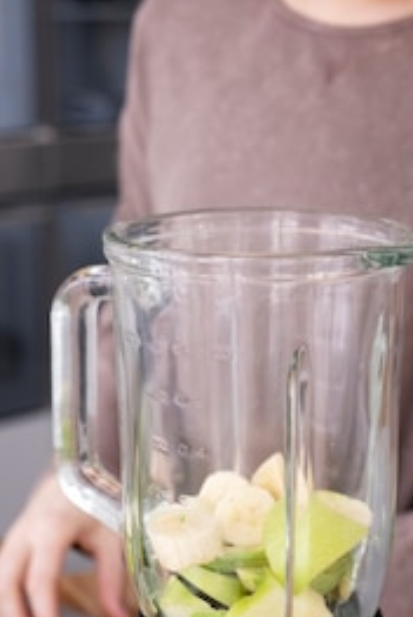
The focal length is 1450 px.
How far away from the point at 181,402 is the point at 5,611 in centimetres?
32

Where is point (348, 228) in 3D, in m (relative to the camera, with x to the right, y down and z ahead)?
(0.06, -0.04, 0.65)

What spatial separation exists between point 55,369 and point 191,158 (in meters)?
0.43

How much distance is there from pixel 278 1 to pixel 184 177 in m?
0.14

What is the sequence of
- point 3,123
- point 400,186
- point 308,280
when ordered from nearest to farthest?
1. point 308,280
2. point 400,186
3. point 3,123

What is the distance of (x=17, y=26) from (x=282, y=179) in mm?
1552

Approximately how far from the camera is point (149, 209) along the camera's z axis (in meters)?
1.12

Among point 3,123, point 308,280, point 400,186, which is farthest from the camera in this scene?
point 3,123

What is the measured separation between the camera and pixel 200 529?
576mm

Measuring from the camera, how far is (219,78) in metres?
1.02

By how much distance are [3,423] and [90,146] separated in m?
0.50

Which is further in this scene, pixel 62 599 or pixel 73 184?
pixel 73 184

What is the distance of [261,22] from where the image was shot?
102 cm

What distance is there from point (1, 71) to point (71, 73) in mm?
132

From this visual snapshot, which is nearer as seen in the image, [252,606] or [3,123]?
[252,606]

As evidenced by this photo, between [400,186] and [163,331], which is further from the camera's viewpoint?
[400,186]

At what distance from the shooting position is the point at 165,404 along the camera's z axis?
0.60 m

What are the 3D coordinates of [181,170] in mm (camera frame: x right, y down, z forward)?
(-17, -97, 1017)

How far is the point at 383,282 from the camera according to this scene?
567 mm

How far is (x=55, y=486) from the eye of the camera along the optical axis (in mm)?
867

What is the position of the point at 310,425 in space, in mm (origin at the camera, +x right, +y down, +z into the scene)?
(42, 47, 582)

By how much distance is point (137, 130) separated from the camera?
1129mm

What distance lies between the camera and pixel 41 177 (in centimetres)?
248
